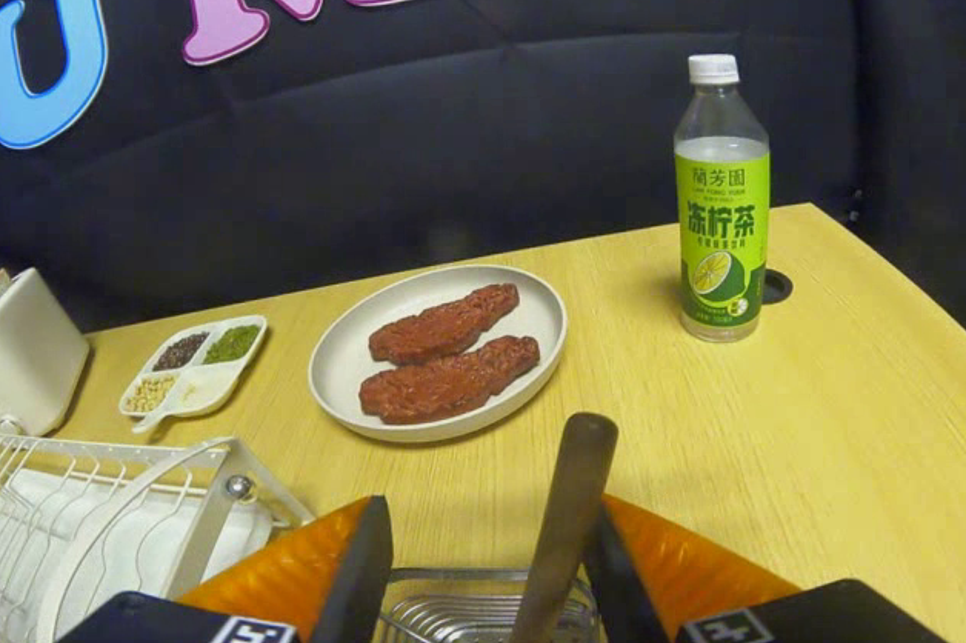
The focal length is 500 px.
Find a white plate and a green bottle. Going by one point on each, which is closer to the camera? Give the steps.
White plate: at (337, 369), depth ≈ 38.4 cm
Green bottle: at (720, 142), depth ≈ 25.2 cm
Compare the depths: 25.2 < 38.4
Answer: green bottle
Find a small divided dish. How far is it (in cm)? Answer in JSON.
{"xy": [194, 380], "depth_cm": 41.4}
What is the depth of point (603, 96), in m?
0.521
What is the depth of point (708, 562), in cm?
9.5
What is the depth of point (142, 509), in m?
0.263
